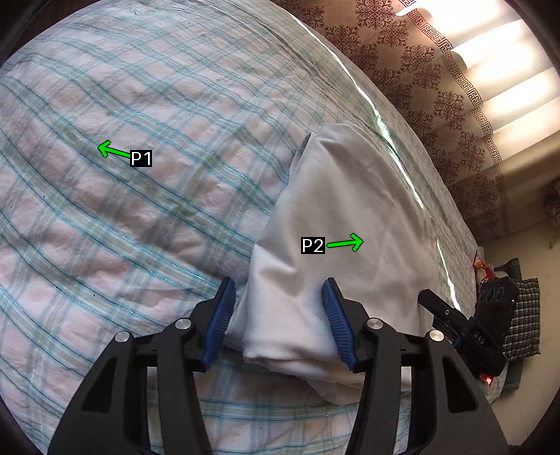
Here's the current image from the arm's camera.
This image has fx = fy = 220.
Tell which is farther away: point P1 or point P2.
point P2
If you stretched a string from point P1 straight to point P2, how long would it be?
0.174 m
